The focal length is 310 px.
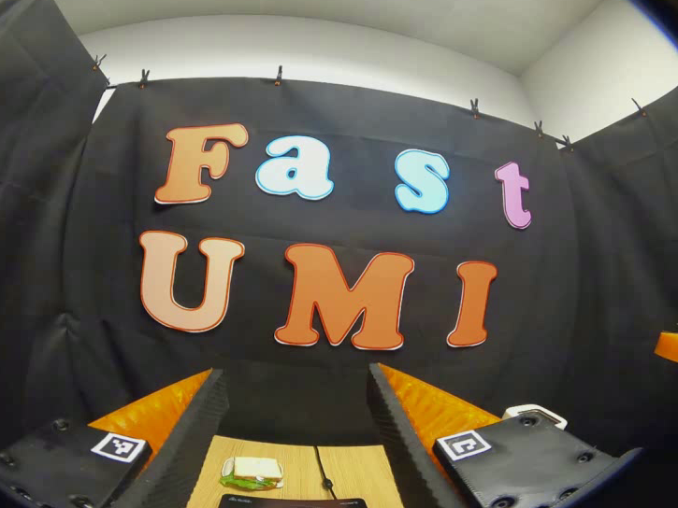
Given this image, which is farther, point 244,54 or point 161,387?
point 244,54

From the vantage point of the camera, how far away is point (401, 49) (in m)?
1.921

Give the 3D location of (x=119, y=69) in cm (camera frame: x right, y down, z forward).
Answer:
(-163.1, -163.4, 140.4)

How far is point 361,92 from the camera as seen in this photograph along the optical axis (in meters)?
0.991

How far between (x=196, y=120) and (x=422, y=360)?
1.154 m

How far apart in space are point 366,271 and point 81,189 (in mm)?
951

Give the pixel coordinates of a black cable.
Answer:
[325, 479]

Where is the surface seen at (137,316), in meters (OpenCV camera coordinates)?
(-0.581, 0.222, 0.716)

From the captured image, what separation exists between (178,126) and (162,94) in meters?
0.249

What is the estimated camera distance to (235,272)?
0.772 m

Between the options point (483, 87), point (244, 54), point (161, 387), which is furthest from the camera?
point (483, 87)

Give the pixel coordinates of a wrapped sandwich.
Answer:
(252, 472)

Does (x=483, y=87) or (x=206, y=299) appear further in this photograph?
(x=483, y=87)

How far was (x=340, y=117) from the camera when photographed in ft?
3.098

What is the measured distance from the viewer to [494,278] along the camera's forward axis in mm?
848

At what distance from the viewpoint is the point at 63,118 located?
561mm

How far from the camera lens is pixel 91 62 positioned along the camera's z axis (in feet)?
2.009

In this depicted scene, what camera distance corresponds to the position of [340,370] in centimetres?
76.2

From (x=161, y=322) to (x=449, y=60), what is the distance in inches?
116.26
